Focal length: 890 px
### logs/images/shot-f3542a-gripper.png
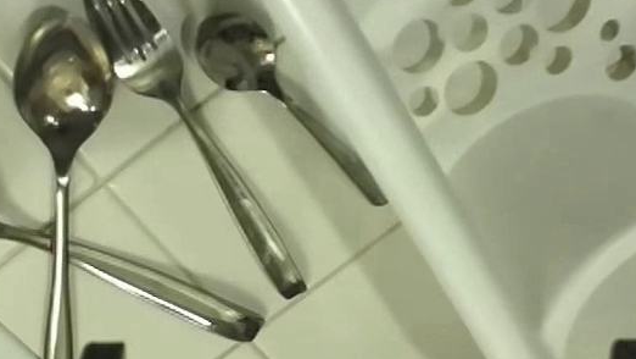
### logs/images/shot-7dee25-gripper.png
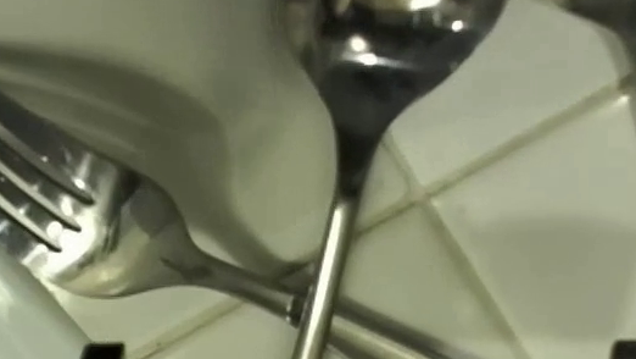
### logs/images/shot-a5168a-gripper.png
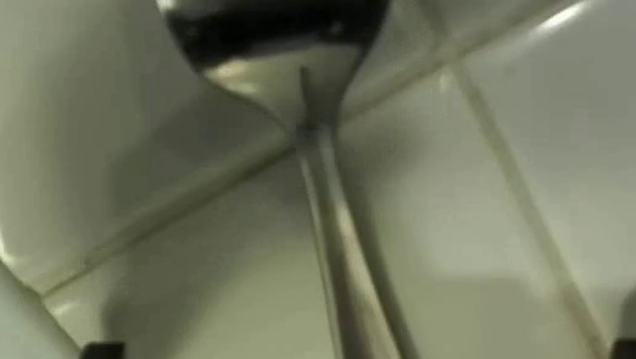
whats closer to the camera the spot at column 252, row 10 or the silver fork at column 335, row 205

the spot at column 252, row 10

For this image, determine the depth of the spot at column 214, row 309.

16.0 cm

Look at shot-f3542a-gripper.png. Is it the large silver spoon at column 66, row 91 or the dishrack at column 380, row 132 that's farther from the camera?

the large silver spoon

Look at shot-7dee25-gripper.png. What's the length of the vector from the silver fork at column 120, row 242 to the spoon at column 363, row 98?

6.1 cm

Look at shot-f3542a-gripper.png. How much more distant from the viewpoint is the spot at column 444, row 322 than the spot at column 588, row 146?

9.5 cm

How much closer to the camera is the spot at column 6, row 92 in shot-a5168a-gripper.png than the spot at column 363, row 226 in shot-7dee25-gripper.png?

6.0 cm

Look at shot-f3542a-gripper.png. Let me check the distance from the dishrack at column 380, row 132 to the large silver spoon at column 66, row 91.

13.2 cm

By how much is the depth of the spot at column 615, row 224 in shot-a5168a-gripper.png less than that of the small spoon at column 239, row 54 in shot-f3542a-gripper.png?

20.5 cm

